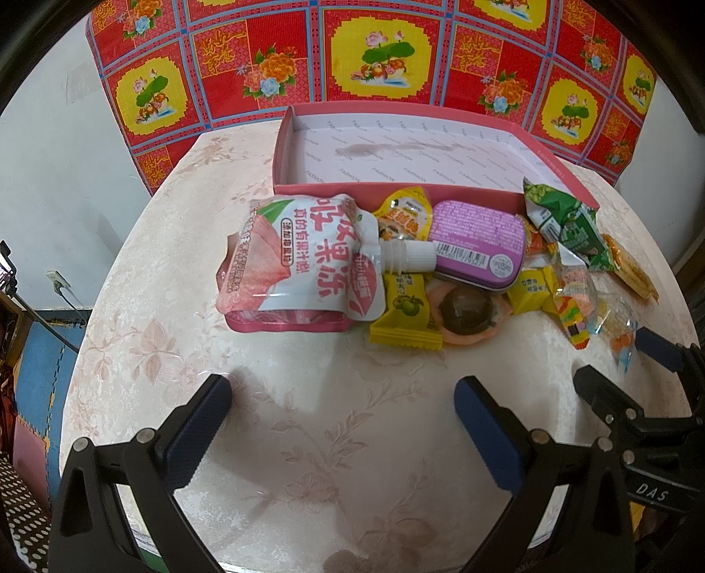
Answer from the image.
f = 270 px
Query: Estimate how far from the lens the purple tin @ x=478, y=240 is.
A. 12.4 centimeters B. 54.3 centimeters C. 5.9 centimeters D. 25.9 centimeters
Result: A.
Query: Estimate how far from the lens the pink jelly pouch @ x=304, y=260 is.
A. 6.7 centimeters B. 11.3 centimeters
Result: B.
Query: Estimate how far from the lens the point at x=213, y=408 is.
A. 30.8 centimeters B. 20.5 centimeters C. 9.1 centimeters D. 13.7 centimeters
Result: C.
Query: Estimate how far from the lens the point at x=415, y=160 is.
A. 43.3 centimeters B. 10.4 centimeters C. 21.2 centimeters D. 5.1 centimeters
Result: C.
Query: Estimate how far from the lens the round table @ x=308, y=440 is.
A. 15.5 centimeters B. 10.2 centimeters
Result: B.
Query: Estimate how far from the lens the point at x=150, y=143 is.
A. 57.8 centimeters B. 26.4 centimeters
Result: B.
